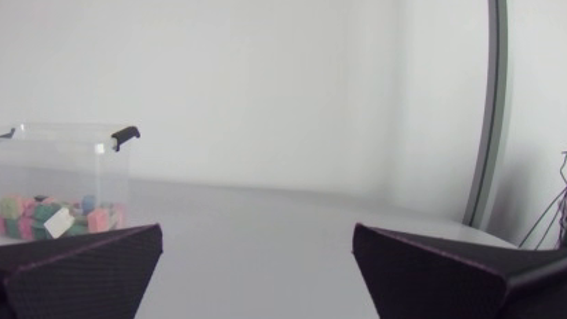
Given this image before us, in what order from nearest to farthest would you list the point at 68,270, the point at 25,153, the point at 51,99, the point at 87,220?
the point at 68,270 → the point at 25,153 → the point at 87,220 → the point at 51,99

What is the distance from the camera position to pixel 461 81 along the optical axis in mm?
812

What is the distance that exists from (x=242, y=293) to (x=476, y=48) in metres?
0.928

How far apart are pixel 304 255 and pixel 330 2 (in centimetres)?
61.6

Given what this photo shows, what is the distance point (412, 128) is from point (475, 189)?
0.842ft

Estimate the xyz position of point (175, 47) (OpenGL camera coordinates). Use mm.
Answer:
(-270, 284, -722)

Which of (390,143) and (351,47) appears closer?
(351,47)

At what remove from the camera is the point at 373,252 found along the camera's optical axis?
9.1 cm

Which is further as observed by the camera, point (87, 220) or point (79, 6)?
point (79, 6)

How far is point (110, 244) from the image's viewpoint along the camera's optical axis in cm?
6.3

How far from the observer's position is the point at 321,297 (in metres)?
0.381

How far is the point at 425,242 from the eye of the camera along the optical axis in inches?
2.77

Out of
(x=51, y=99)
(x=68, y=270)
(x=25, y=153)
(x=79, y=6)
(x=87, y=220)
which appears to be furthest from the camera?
(x=51, y=99)

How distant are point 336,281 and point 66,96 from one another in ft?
2.694

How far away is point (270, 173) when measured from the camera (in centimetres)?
81.9

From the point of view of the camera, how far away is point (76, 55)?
692 mm

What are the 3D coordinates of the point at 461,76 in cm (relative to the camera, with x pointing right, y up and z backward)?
(53.8, 24.4, -80.8)

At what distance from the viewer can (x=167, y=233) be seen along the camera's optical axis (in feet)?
1.671

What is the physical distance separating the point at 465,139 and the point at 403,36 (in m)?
0.371

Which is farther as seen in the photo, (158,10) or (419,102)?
(419,102)

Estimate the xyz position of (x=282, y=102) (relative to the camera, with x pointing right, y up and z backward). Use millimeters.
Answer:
(-1, 144, -780)

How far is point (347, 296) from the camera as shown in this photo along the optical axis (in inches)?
15.25

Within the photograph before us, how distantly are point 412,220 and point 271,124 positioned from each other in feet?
1.363
